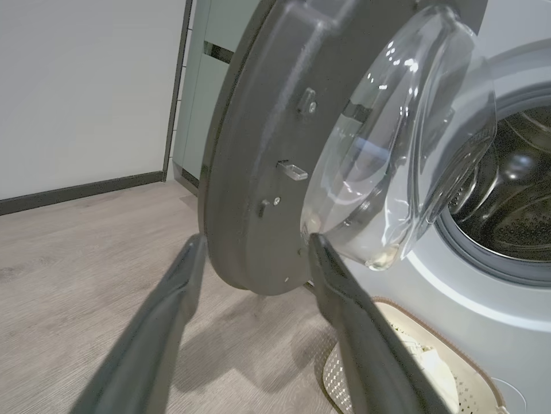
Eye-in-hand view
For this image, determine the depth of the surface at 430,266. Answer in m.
~0.597 m
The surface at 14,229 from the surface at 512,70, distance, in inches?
~43.7 in
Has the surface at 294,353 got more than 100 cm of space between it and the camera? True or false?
false
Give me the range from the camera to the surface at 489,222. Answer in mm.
~543 mm
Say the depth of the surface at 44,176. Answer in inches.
~29.2 in
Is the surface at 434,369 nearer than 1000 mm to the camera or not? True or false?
true
